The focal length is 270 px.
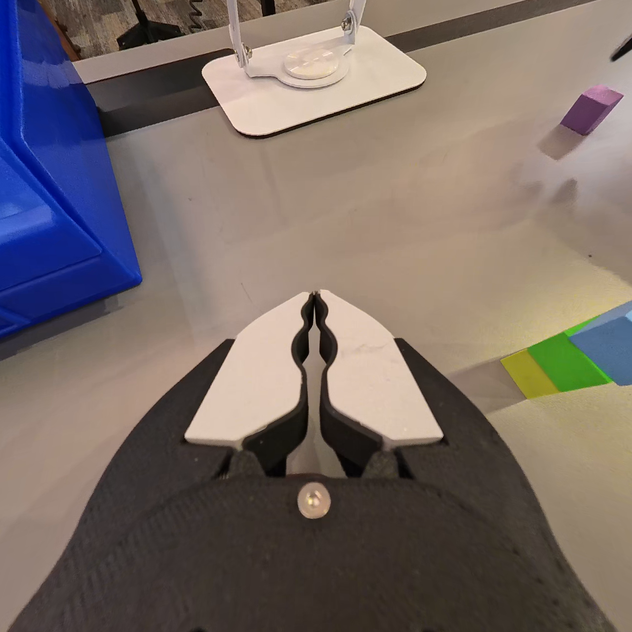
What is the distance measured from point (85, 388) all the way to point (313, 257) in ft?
0.56

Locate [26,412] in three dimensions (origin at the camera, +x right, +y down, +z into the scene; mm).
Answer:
(-174, 58, 159)

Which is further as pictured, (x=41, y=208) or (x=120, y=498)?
(x=41, y=208)

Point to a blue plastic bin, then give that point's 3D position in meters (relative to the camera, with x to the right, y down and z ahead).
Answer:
[51, 191], at (-0.116, -0.055, 0.117)

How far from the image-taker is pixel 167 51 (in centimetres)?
34.2

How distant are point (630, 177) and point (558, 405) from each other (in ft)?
0.74

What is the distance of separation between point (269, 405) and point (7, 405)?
19.9 centimetres

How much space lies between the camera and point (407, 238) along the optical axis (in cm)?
20.7

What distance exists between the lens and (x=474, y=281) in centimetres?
18.9

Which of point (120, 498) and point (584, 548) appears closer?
point (120, 498)

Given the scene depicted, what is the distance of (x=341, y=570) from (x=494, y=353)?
0.17 meters

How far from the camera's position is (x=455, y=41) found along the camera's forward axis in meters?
0.33

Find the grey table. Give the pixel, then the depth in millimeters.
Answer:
(342, 205), 223 millimeters

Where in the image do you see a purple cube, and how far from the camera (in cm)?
(591, 109), 23.7 cm

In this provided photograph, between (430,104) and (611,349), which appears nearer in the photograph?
(611,349)

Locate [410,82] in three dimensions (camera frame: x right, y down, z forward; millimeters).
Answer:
(104, -257, 291)

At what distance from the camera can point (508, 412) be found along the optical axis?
153mm

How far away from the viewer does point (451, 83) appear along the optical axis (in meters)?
0.29

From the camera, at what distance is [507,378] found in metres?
0.16

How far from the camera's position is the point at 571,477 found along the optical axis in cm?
13.8
